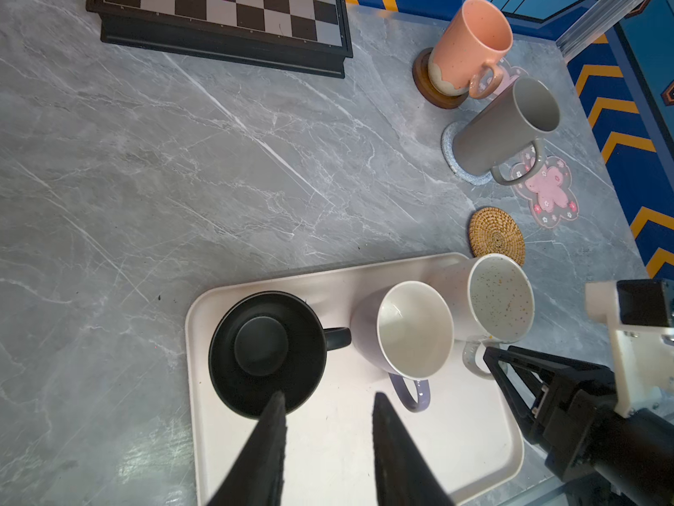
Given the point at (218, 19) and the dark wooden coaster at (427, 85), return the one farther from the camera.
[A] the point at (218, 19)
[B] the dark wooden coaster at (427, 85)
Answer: B
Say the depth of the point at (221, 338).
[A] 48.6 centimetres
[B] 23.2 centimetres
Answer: B
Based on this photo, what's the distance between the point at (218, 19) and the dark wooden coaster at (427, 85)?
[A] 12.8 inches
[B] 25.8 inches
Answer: A
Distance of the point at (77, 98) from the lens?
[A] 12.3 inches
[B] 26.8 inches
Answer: A
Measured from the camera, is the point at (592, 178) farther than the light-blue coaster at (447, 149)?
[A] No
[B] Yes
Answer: B
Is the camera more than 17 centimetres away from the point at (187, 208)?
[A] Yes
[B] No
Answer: A
